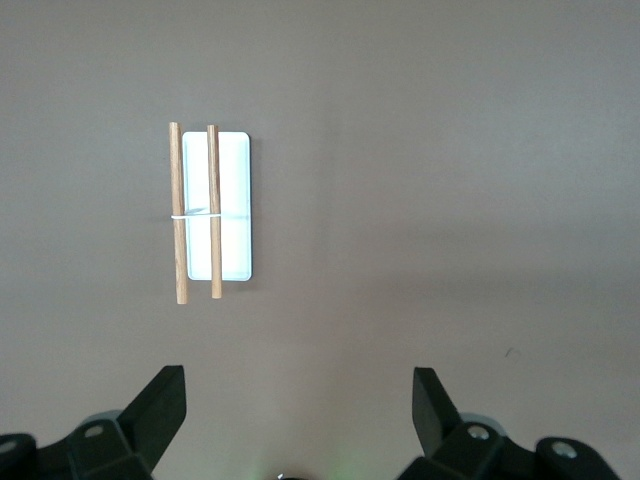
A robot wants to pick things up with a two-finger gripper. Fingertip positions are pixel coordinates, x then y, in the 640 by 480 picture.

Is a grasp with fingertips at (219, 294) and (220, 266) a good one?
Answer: No

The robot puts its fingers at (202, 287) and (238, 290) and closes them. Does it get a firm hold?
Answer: Yes

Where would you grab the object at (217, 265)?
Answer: [[209, 272], [230, 271]]

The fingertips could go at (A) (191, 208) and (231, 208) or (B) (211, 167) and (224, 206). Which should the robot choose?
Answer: A

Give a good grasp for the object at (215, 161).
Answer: [[205, 184], [229, 186]]

